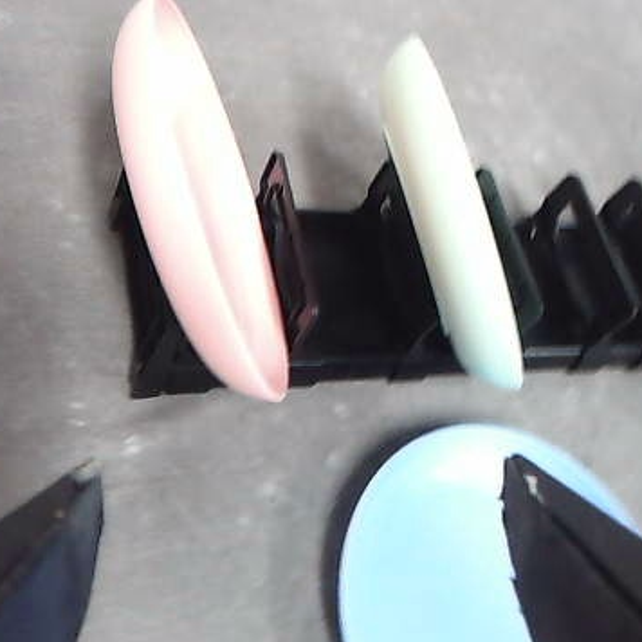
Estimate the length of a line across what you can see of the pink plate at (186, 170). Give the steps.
Actual span ~ 17.2 cm
Edges: (138, 3), (248, 393)
Span in pixels = sqrt((248 - 138)**2 + (393 - 3)**2) = 405 px
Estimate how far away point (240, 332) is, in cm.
33.2
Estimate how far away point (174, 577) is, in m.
0.393
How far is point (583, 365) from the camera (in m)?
0.547
